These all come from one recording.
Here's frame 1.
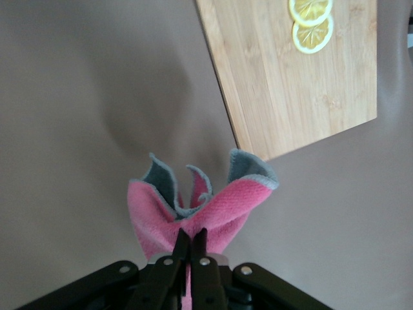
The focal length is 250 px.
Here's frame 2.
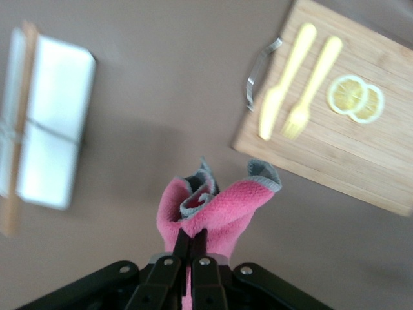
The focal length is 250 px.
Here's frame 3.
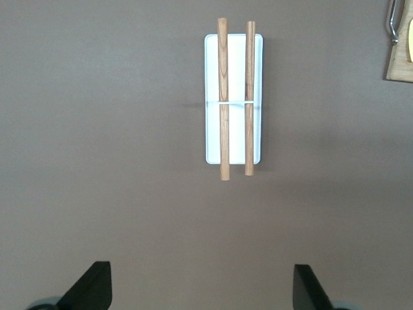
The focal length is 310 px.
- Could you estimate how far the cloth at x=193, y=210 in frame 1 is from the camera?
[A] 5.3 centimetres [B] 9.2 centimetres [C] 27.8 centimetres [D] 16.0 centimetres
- D
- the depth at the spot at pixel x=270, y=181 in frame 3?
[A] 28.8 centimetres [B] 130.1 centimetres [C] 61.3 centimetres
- C
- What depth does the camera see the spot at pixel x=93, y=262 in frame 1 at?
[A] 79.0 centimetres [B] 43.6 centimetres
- B
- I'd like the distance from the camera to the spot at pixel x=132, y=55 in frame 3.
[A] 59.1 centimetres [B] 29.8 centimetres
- A
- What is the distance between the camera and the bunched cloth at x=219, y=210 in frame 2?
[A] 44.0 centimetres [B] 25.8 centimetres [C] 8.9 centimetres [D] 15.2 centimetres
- D
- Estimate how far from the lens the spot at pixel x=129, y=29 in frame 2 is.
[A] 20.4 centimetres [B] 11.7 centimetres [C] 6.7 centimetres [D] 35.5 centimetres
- D
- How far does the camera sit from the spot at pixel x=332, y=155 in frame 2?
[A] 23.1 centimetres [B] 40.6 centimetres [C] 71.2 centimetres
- B
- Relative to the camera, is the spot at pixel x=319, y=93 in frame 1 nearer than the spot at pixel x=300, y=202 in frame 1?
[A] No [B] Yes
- B
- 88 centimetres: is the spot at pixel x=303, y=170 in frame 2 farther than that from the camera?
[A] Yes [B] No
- B
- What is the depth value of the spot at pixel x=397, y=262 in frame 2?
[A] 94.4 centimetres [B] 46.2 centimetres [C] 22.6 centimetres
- B
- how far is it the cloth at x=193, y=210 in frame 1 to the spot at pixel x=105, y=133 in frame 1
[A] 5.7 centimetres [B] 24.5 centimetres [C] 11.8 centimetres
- B
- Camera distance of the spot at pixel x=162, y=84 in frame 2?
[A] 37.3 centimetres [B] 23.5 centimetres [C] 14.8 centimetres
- A
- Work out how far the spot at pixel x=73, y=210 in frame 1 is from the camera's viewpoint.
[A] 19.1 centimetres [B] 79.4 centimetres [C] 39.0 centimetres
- C
